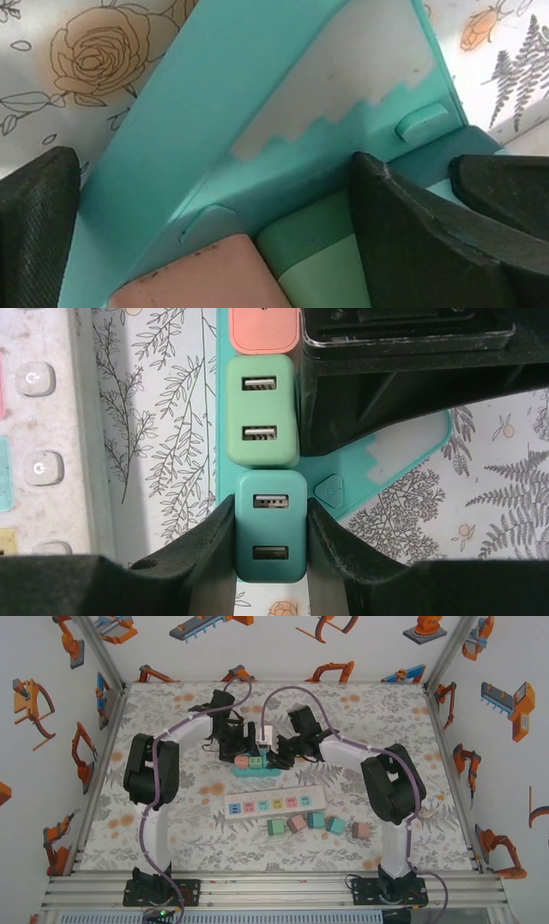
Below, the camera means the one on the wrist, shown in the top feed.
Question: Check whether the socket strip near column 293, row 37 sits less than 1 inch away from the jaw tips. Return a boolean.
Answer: false

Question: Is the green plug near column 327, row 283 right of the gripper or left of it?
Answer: right

